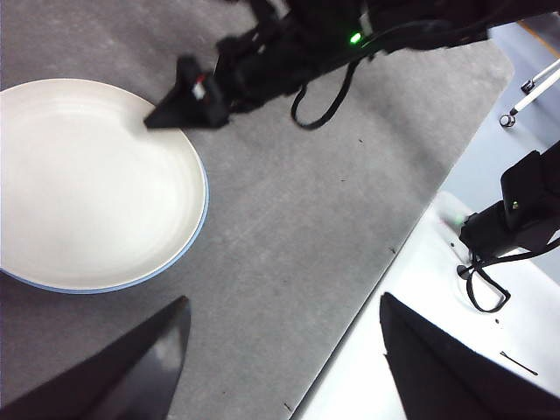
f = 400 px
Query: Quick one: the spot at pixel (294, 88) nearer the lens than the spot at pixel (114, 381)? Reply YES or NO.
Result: NO
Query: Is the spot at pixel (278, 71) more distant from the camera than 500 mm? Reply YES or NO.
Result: NO
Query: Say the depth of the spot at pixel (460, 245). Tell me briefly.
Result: Maybe 531 mm.
